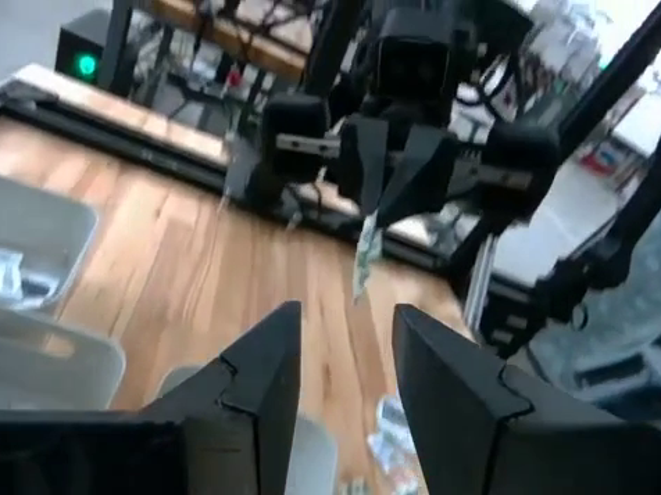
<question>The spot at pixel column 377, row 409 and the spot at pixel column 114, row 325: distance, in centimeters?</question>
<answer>28.8 centimeters or so.</answer>
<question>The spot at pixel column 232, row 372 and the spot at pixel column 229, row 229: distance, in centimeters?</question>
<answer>57.0 centimeters or so.</answer>
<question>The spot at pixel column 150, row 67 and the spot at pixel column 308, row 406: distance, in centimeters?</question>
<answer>252.0 centimeters or so.</answer>
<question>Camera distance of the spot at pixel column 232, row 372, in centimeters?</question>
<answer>The depth is 7.0 centimeters.</answer>
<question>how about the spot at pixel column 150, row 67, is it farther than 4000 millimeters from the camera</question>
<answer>No</answer>
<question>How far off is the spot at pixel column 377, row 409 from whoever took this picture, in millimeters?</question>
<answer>495 millimeters from the camera.</answer>
